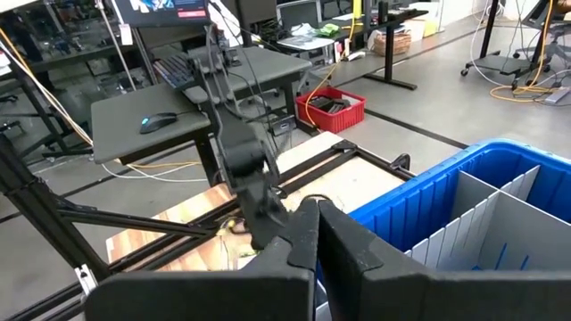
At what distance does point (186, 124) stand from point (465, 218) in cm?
80.9

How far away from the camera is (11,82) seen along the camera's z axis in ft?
7.368

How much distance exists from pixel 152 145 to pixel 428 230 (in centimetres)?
77.5

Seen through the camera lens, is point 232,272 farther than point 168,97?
No

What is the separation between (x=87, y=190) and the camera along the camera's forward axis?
2.352 metres

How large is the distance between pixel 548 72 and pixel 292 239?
3861 mm

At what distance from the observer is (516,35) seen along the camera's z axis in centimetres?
358.9

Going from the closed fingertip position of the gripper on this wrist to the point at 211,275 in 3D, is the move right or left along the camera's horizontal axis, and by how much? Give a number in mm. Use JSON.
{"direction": "left", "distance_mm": 20}

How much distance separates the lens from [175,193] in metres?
2.150

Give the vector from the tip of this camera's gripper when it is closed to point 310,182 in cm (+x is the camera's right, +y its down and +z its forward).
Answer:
(4.6, 4.4, 71.8)

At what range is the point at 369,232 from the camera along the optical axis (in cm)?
7.6

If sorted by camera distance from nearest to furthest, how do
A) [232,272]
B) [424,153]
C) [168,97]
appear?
[232,272] → [168,97] → [424,153]

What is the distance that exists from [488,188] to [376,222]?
0.185 metres

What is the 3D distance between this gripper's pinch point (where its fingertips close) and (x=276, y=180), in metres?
0.343

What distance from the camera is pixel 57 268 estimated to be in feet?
5.549

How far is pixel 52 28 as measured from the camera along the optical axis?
2.989 metres

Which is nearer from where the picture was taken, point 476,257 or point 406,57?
point 476,257

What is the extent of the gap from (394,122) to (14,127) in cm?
409.1

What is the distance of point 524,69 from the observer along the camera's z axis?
2810mm

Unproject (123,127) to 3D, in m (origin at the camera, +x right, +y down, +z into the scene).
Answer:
(-0.571, -0.114, 0.976)

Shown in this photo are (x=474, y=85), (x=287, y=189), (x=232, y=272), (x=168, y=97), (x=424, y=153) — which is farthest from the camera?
(x=474, y=85)

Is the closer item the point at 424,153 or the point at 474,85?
the point at 424,153

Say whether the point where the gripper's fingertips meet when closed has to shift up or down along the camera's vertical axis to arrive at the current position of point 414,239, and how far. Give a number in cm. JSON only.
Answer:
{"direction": "down", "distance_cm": 11.8}

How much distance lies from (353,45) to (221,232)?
421.8cm

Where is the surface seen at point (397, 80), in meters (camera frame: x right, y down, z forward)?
(1.201, -0.904, 3.258)

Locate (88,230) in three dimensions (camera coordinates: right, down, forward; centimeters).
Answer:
(-137.0, 47.3, 193.1)

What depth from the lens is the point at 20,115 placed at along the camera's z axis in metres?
3.028
